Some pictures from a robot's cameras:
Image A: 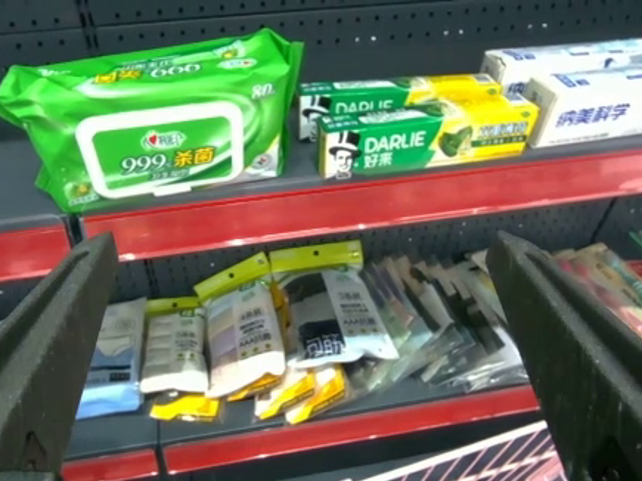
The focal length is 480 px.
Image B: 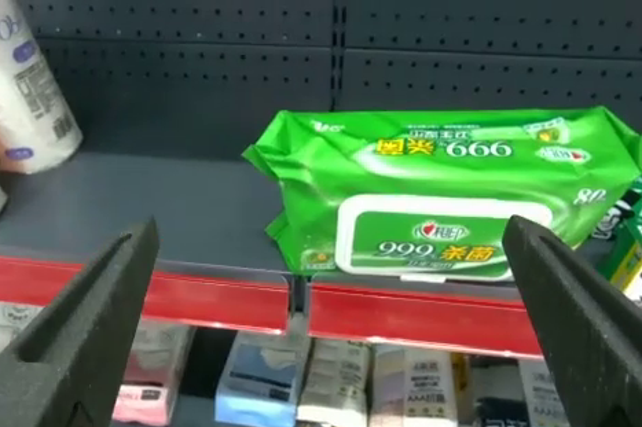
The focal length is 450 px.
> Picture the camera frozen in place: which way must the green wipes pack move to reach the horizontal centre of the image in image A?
right
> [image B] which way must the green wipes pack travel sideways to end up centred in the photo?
left
